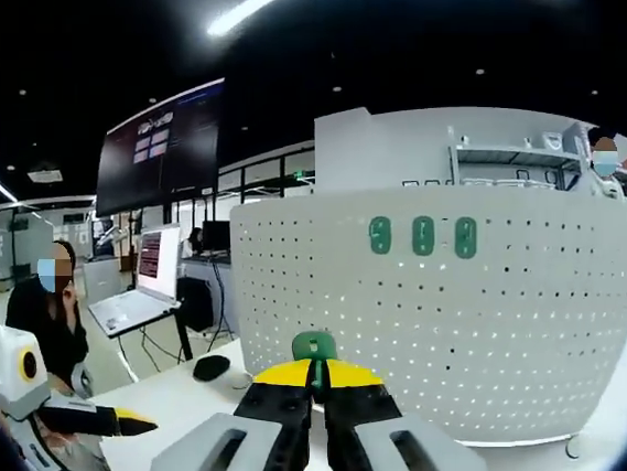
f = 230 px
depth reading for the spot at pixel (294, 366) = 0.09 m
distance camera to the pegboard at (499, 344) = 0.19 m
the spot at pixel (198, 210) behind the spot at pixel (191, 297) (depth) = 2.56 m
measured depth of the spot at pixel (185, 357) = 0.72 m
